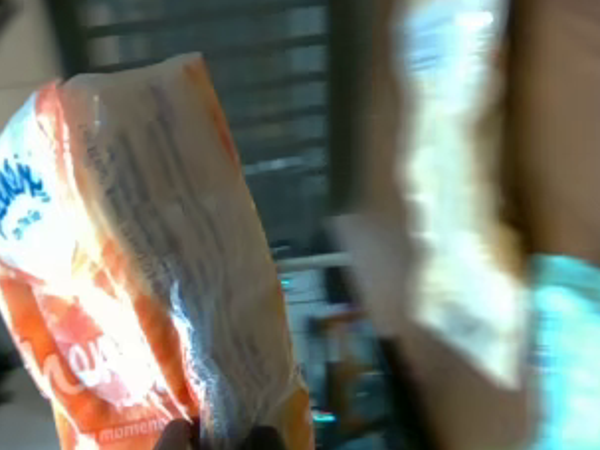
Compute the depth of pixel column 474, row 68 in camera coordinates. It's 315 mm away.
Say which is more distant from the camera: pixel column 387, row 250 or pixel column 92, row 393. Pixel column 387, row 250 is more distant.
What's the extra depth of pixel column 329, row 211 beyond pixel column 137, row 377? That's about 643 mm.
Which has the larger depth value, pixel column 163, row 264 or pixel column 503, row 322? I think pixel column 503, row 322.
From pixel column 163, row 264, how far is pixel column 387, row 250? It's about 556 mm.
